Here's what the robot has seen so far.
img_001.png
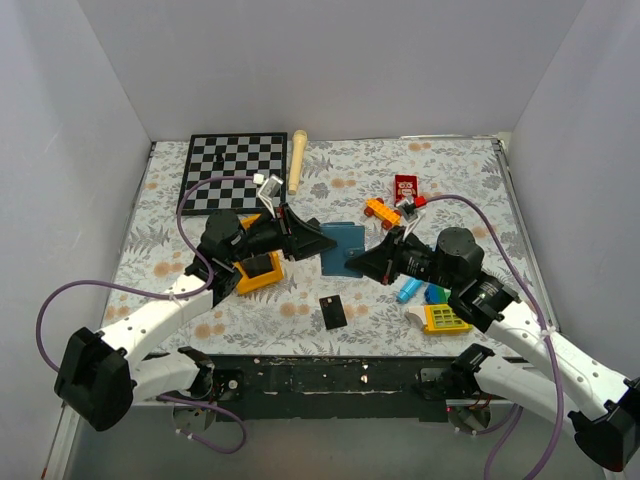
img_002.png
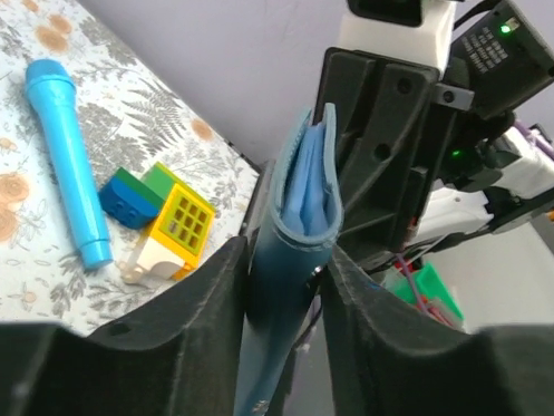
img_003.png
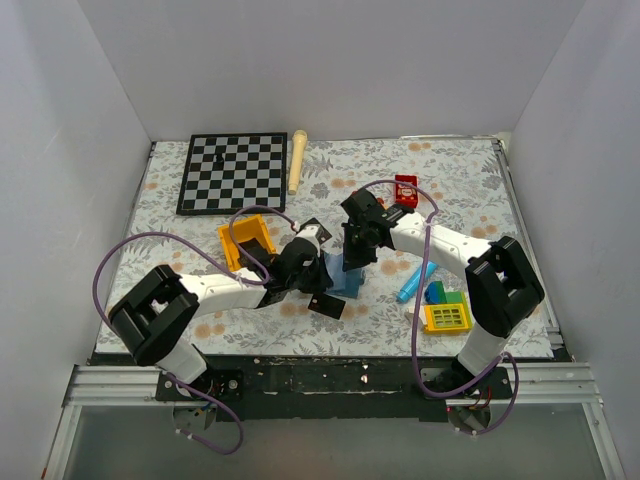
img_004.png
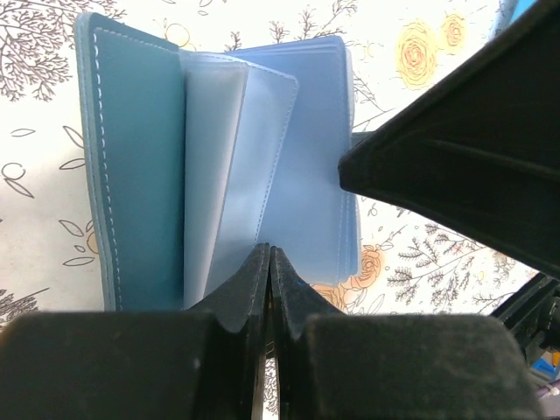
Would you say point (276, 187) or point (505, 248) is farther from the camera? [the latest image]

Point (276, 187).

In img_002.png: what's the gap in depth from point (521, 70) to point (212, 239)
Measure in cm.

Point (212, 239) is 33.7 cm farther back.

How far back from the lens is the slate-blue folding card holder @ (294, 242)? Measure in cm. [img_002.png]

Somewhere near 11.3 cm.

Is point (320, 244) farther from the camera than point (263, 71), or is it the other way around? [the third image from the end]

Point (263, 71) is further away.

